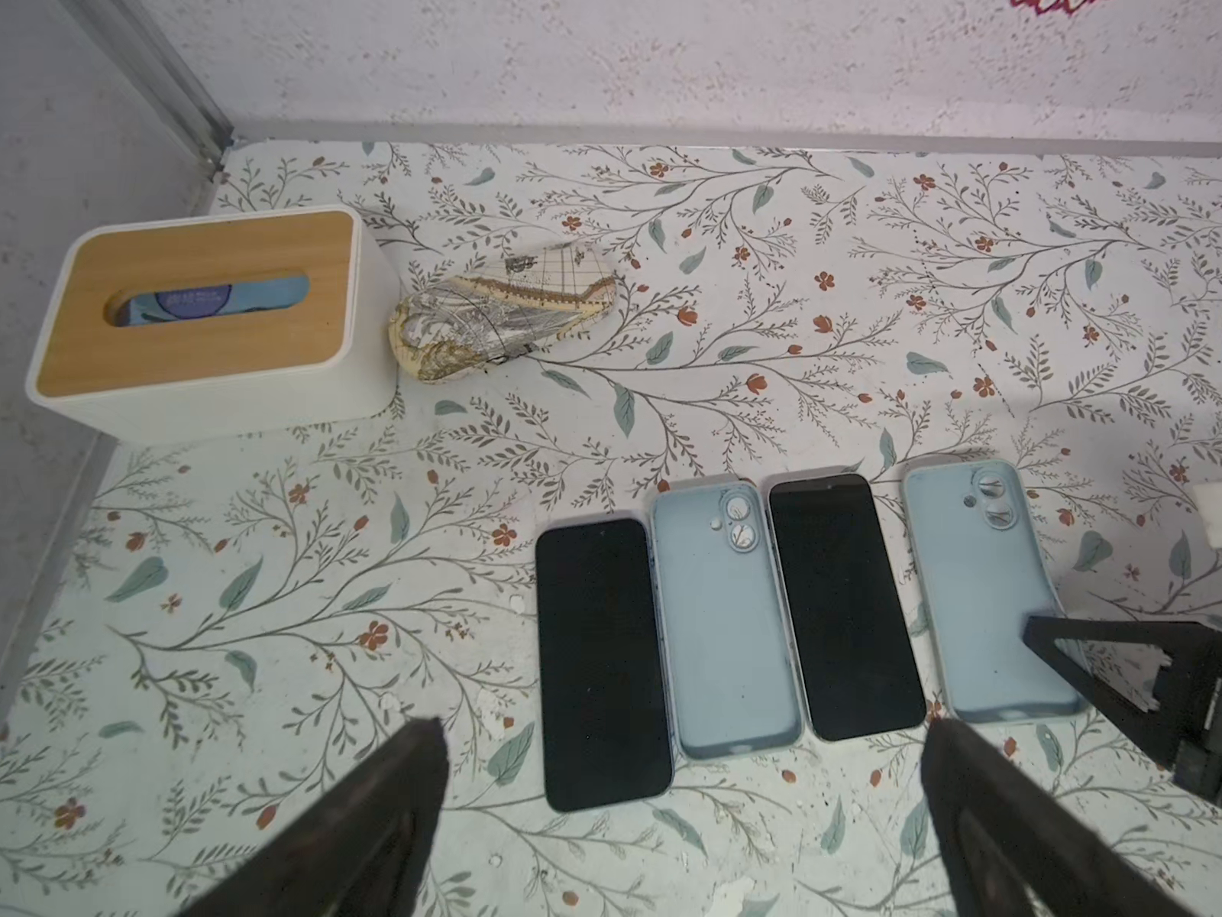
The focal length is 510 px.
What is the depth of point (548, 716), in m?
0.29
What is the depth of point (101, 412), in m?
0.30
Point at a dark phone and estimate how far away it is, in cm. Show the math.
Pixel: (608, 746)
Opposite edges: (541, 671), (660, 658)
Apparent span = sqrt((660 - 541)^2 + (671 - 658)^2) = 120 px
Physical span ≈ 6.8 cm
Distance from the camera = focal length * physical span / apparent span = 510 * 6.8 / 120 = 28.9 cm
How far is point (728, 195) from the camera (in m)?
0.44
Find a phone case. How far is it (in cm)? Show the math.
Pixel: (974, 542)
Opposite edges: (927, 607), (1048, 580)
Apparent span = sqrt((1048 - 927)^2 + (607 - 580)^2) = 124 px
Physical span ≈ 8.4 cm
Distance from the camera = focal length * physical span / apparent span = 510 * 8.4 / 124 = 34.5 cm
